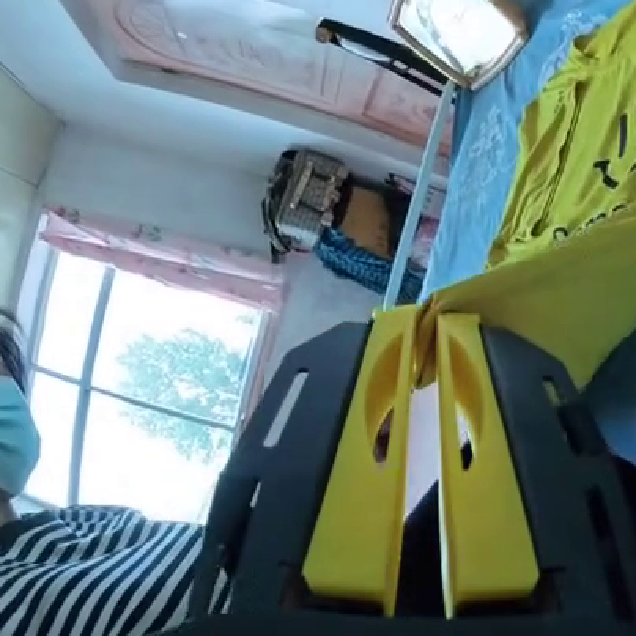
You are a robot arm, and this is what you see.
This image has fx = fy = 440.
Question: For the log: distance between the point at (73, 103) and the point at (258, 118) in feet? Digits only.
Answer: 6.0

Question: Which one is closer up, the point at (548, 19) or the point at (345, 112)?
Answer: point at (548, 19)

Question: Does the point at (93, 87) appear deeper in the image than the point at (166, 389)?
Answer: no

Question: Range to the point at (73, 103) in feet? Digits only.
Answer: 10.7

Question: Is the point at (525, 169) further away from the camera than the point at (258, 118)?
Answer: no

